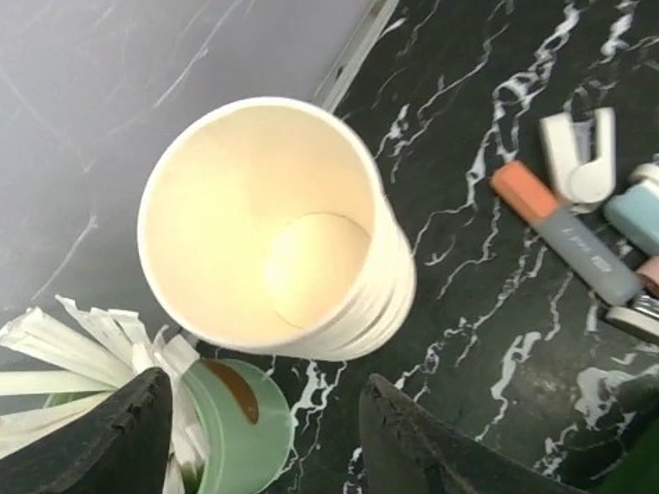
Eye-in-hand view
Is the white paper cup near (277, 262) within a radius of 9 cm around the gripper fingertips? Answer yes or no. No
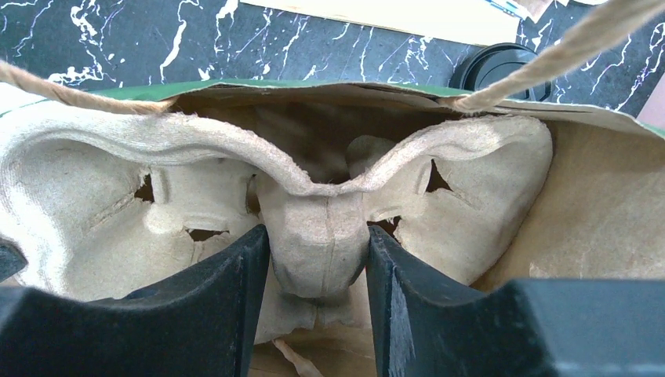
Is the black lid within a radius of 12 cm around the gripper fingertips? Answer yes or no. No
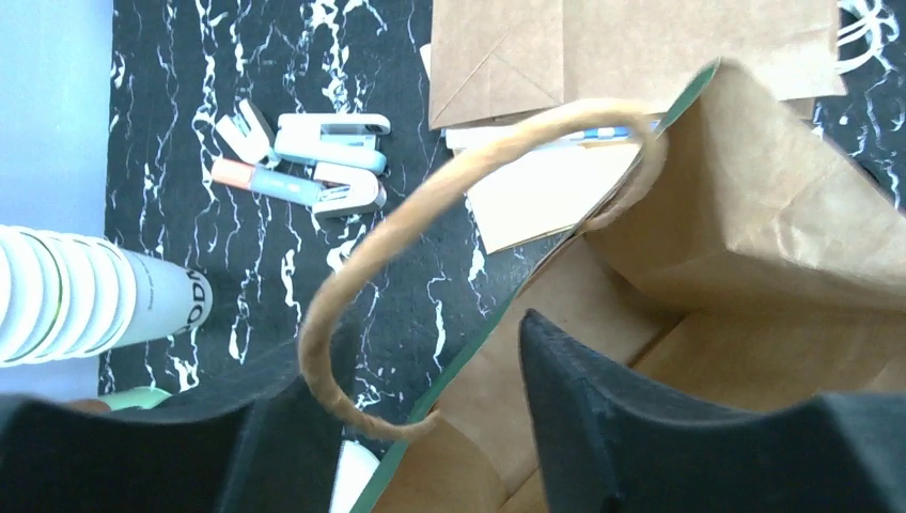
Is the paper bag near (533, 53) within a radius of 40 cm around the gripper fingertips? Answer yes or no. Yes
